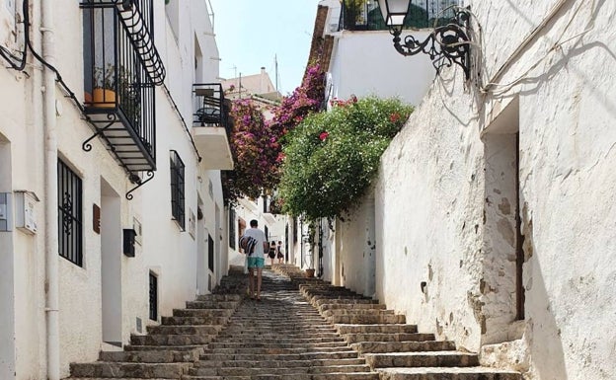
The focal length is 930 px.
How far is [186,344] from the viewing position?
9805 millimetres

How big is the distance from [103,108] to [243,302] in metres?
7.72

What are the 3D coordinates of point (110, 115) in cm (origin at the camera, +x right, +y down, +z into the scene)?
(-175, -66, 827)

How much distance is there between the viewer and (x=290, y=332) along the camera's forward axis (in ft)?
36.7

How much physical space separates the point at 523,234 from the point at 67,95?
3782 mm

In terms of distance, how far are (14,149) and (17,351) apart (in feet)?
4.39

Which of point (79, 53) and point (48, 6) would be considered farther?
point (79, 53)

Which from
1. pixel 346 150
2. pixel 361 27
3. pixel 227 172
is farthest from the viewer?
pixel 227 172

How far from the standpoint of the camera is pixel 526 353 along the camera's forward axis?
6.99 meters

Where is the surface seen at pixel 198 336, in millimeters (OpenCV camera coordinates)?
(-1165, 1560, 9969)

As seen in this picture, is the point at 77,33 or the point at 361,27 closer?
the point at 77,33

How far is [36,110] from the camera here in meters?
6.68

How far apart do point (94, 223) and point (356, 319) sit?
3917 mm

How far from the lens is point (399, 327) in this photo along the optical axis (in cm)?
1071

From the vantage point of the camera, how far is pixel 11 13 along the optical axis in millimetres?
6293

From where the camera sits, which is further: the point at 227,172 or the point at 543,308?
the point at 227,172

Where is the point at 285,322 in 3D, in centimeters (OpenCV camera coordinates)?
(-29, 174, 1231)

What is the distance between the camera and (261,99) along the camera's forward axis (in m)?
35.2

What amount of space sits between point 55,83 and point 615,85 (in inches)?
162

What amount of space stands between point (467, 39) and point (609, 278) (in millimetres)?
3713

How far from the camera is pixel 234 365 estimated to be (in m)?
8.33

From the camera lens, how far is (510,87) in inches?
289

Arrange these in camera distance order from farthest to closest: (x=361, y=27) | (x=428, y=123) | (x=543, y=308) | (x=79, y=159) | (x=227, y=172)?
(x=227, y=172), (x=361, y=27), (x=428, y=123), (x=79, y=159), (x=543, y=308)
